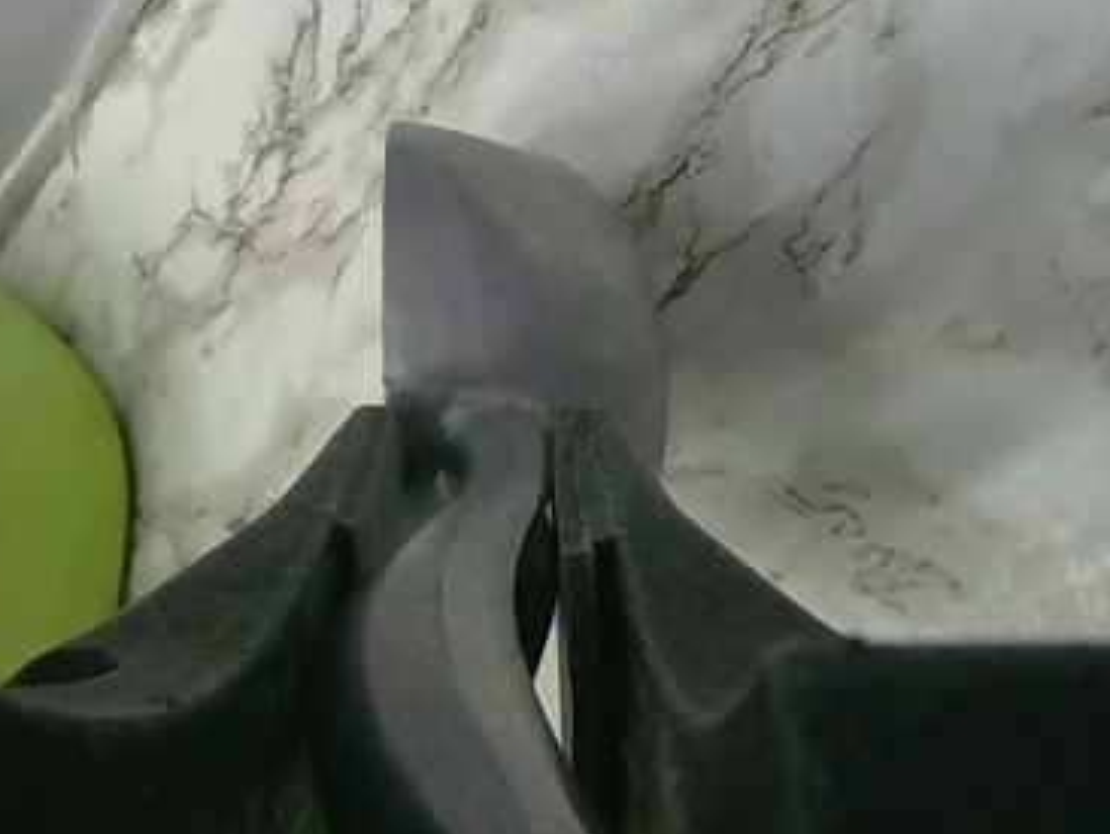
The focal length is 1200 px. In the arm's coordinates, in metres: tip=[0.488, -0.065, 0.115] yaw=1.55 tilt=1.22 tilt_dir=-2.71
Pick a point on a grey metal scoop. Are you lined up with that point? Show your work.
Grey metal scoop: pixel (520, 319)
Spot straight below the gripper: (481, 427)
Gap right in the image ~ -0.001 m
Gap up in the image ~ 0.014 m
Image right, in the arm's axes = (cos(yaw), sin(yaw)) = (cos(1.55), sin(1.55)) = (0.021, 1.000)
Image up, in the arm's axes = (-sin(yaw), cos(yaw)) = (-1.000, 0.021)
Move = gap right * image right + gap up * image up = -0.001 * (0.021, 1.000) + 0.014 * (-1.000, 0.021) = (-0.014, -0.001) m
Goal = tip + move = (0.488, -0.065) + (-0.014, -0.001) = (0.474, -0.066) m
Length of the move = sqrt((-0.014)**2 + (-0.001)**2) = 0.014 m
Lined up (within 0.02 m)? 0.014 < 0.02, so yes
